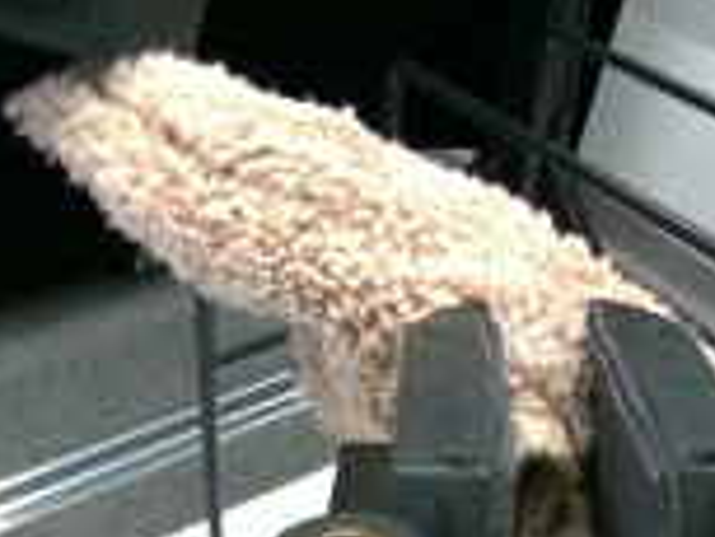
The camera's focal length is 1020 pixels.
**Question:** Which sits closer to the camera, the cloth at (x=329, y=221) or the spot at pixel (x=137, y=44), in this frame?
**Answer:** the cloth at (x=329, y=221)

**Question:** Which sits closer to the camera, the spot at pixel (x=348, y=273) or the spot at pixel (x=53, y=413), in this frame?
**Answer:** the spot at pixel (x=348, y=273)

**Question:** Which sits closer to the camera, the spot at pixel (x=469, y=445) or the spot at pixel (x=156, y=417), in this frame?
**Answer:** the spot at pixel (x=469, y=445)

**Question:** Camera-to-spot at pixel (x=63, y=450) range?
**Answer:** 139.6 centimetres

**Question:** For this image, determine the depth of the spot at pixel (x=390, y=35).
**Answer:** 148.6 centimetres

